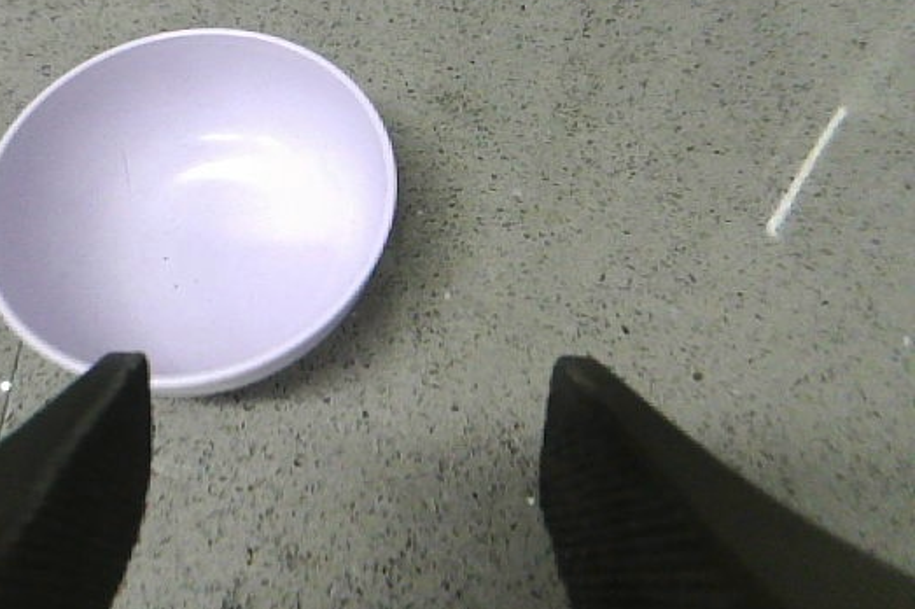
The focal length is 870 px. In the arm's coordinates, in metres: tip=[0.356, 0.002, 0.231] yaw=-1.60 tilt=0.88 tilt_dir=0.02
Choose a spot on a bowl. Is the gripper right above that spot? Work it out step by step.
Bowl: at (186, 203)
Going straight down, the gripper lands at: (375, 570)
Error right in the picture ≈ -0.071 m
Error up in the picture ≈ 0.127 m
Picture right, in the arm's axes = (cos(yaw), sin(yaw)) = (cos(-1.60), sin(-1.60)) = (-0.029, -1.000)
Picture up, in the arm's axes = (-sin(yaw), cos(yaw)) = (1.000, -0.029)
Move = error right × picture right + error up × picture up = -0.071 × (-0.029, -1.000) + 0.127 × (1.000, -0.029) = (0.129, 0.067) m
Target = tip + move = (0.356, 0.002) + (0.129, 0.067) = (0.485, 0.069) m
Distance to move = √(0.129² + 0.067²) = 0.145 m
Lined up (within 0.02 m)? 0.145 ≥ 0.02, so no
